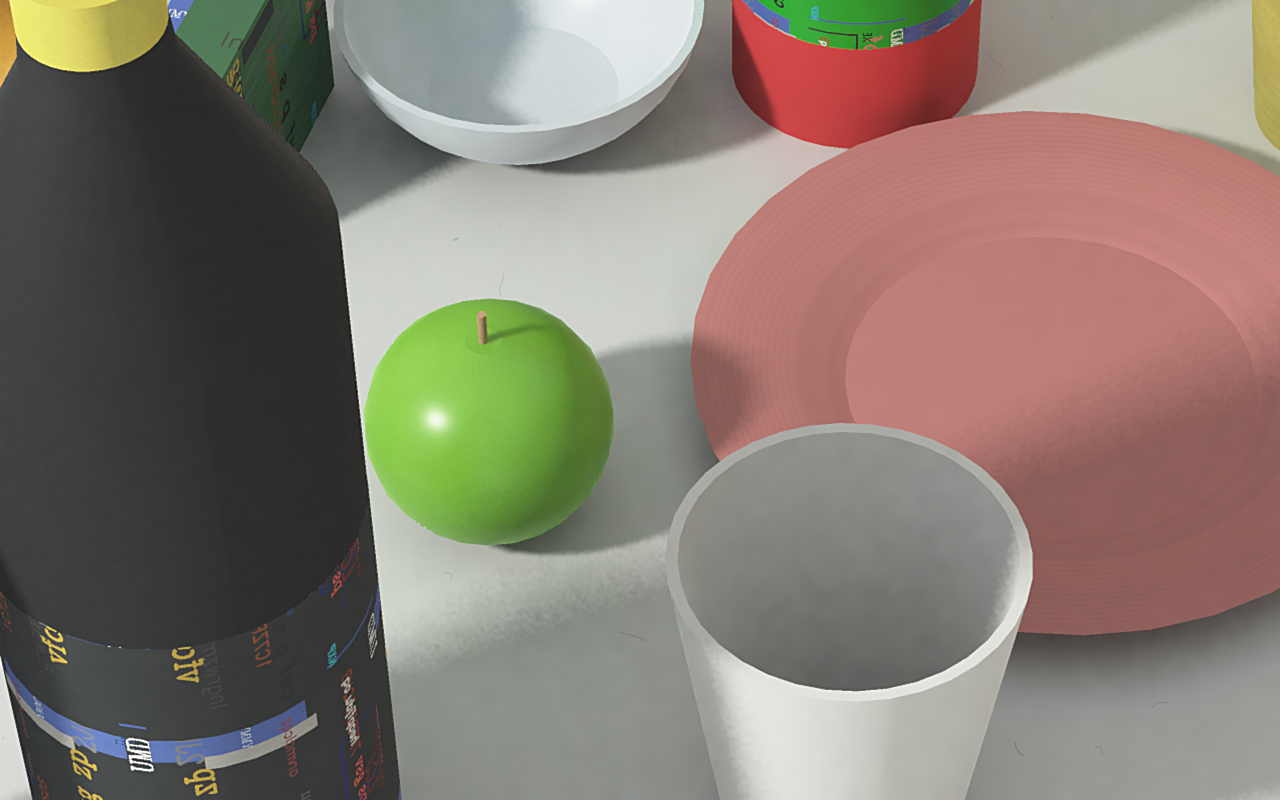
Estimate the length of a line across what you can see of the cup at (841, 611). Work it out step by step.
Real size: about 8.2 cm
Opposite edges: (675, 611), (1023, 611)
Size in pixels = 1023 - 675 = 348 px
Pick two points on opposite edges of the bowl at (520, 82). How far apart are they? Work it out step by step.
Real size: about 9.3 cm
Opposite edges: (358, 82), (674, 82)
Size in pixels = 674 - 358 = 316 px
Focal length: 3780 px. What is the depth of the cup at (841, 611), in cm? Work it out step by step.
Depth = focal length * real size / size in pixels = 3780 * 8.2 / 348 = 89.1 cm
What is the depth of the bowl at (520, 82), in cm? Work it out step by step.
Depth = focal length * real size / size in pixels = 3780 * 9.3 / 316 = 111.2 cm
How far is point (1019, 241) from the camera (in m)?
1.108
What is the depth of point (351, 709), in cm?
86.2
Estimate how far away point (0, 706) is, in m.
1.001
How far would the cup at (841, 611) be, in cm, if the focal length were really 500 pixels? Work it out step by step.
Depth = focal length * real size / size in pixels = 500 * 8.2 / 348 = 11.8 cm
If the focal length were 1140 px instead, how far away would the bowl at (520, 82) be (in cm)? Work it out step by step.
Depth = focal length * real size / size in pixels = 1140 * 9.3 / 316 = 33.6 cm
